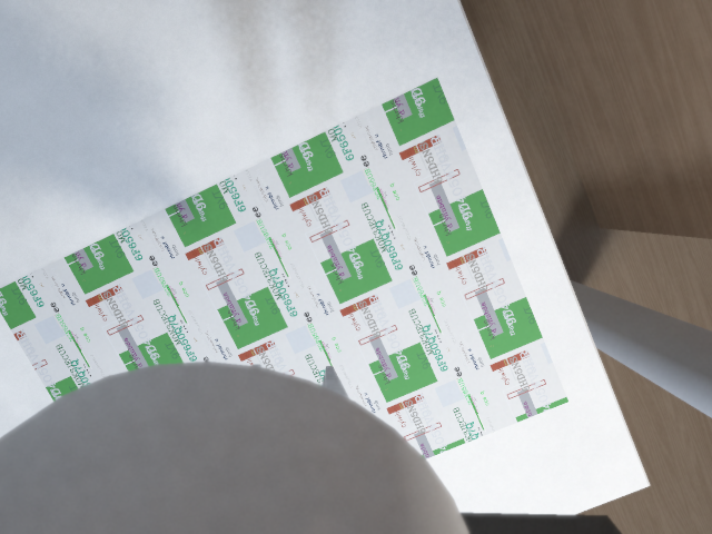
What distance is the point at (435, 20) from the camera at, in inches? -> Approximately 8.6 in.
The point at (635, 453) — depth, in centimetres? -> Approximately 25.7 cm.
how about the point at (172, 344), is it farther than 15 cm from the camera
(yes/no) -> Yes
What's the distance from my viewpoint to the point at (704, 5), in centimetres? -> Approximately 44.1 cm.
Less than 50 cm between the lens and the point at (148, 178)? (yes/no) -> Yes
